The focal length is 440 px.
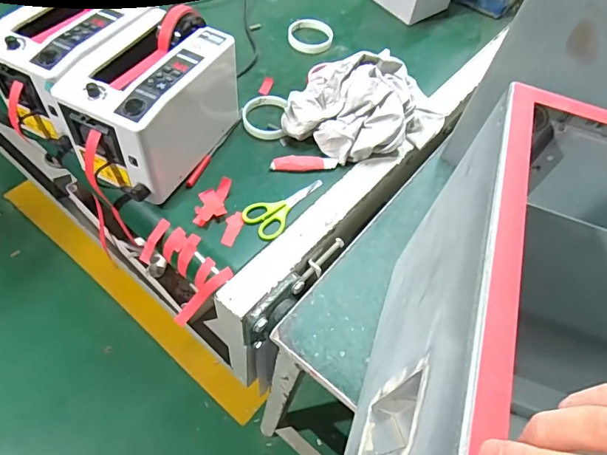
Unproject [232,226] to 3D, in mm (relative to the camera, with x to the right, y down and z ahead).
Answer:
(-96, -2, 603)

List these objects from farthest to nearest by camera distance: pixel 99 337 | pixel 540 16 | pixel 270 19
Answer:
1. pixel 99 337
2. pixel 270 19
3. pixel 540 16

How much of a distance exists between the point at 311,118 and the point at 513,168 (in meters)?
0.419

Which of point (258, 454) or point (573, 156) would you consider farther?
point (258, 454)

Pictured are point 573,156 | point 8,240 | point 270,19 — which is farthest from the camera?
point 8,240

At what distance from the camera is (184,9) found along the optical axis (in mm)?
605

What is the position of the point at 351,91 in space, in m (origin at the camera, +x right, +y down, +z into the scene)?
(0.074, -0.208, 0.680)

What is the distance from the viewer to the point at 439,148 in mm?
719

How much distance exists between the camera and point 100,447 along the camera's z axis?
1.097m

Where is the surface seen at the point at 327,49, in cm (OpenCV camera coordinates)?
(4.6, -33.8, 84.6)

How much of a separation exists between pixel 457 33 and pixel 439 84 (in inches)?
6.91

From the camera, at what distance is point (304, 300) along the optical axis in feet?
1.852

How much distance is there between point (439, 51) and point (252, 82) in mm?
365

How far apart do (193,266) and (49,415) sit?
0.845 m

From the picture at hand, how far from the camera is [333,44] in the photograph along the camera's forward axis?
0.860 meters

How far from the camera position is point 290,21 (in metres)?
0.874

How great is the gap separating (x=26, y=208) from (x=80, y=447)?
30.80 inches

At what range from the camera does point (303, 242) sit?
597mm

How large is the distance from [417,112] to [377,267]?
295 millimetres

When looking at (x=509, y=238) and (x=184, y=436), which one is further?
(x=184, y=436)

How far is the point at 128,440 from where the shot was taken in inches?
43.77

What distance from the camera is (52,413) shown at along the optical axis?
3.704 feet

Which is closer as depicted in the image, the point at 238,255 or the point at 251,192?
the point at 238,255
